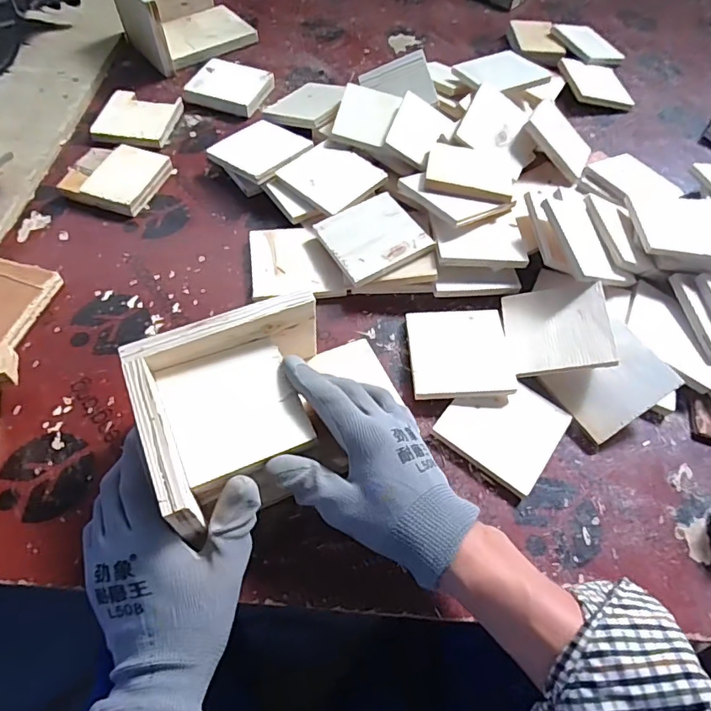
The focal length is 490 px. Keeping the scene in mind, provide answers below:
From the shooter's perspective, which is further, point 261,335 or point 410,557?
point 261,335

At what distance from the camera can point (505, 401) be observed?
43.1 centimetres

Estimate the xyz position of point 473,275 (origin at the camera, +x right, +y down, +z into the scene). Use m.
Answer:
(0.115, -0.079, 0.485)

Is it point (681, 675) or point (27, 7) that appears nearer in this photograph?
point (681, 675)

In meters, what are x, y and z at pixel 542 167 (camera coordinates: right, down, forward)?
(0.224, -0.225, 0.590)

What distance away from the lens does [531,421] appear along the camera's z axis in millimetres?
427

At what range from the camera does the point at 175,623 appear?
0.969 feet

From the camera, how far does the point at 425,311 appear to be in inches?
19.14

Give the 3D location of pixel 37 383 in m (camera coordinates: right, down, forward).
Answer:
(-0.273, 0.024, 0.424)

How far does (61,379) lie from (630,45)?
908 millimetres

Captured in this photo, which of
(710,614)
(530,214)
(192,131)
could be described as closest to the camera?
(710,614)

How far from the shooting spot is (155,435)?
1.015 feet

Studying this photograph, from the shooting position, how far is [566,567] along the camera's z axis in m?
0.375

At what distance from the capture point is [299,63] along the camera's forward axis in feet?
2.292

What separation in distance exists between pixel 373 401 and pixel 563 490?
18.1cm

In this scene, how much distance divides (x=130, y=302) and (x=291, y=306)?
0.198m

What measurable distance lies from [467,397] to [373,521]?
164 mm

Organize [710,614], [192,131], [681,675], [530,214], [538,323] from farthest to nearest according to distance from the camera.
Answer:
[192,131]
[530,214]
[538,323]
[710,614]
[681,675]

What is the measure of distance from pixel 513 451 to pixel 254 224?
0.353m

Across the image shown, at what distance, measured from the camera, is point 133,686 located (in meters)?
0.288

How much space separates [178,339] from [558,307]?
1.102ft

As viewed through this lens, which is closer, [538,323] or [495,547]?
[495,547]

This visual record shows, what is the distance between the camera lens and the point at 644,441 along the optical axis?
1.432 feet
